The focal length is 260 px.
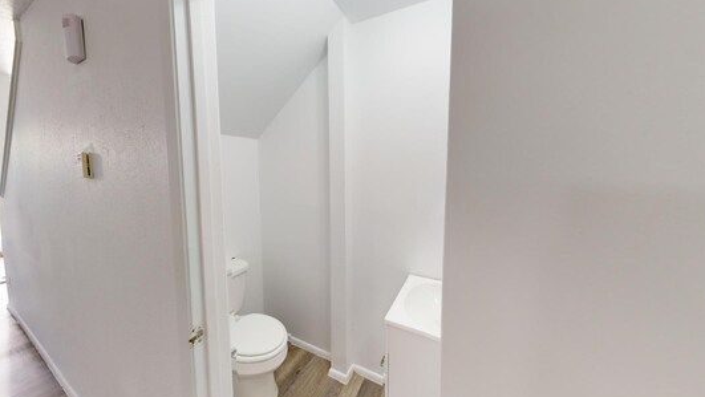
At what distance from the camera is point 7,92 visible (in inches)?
91.3

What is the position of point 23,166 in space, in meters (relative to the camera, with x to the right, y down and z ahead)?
(-2.03, -0.21, 1.68)

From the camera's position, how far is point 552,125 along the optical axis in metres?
0.32

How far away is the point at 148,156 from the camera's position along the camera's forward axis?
833 mm

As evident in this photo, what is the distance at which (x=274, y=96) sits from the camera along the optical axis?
1.72 meters

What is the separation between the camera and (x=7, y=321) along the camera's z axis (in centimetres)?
240

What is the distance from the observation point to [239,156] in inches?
75.5

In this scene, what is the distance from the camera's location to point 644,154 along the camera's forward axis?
0.28 metres

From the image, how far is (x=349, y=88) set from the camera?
1543 mm

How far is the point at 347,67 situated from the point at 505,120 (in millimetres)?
1346

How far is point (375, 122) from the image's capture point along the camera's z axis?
5.10 ft

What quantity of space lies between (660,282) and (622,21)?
29cm

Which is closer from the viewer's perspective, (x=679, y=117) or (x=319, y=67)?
(x=679, y=117)

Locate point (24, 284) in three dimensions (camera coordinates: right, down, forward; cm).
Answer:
(-242, 63, 205)

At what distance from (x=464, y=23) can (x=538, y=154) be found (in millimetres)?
215

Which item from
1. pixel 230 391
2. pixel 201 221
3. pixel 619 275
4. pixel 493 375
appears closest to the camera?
pixel 619 275

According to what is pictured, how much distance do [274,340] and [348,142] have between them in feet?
3.98

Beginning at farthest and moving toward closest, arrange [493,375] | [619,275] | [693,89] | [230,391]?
[230,391]
[493,375]
[619,275]
[693,89]

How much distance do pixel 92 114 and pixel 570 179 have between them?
1.47m

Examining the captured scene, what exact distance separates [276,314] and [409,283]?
124 cm

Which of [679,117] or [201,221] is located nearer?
[679,117]

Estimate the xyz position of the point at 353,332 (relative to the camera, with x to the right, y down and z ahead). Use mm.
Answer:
(17, 875, 1787)

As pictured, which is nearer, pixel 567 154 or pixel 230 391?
pixel 567 154
